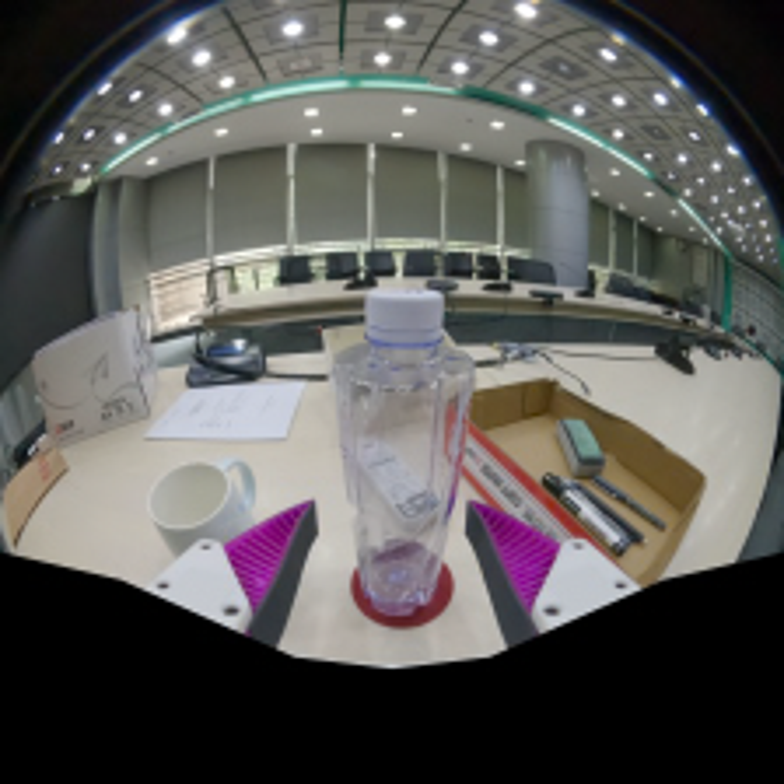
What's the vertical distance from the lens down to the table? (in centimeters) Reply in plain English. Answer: The camera is 25.7 cm above the table.
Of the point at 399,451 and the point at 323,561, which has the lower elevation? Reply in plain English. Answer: The one that's lower is the point at 323,561.
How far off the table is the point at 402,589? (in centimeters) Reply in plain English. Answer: Relative to the table, the height of the point at 402,589 is 6.3 cm.
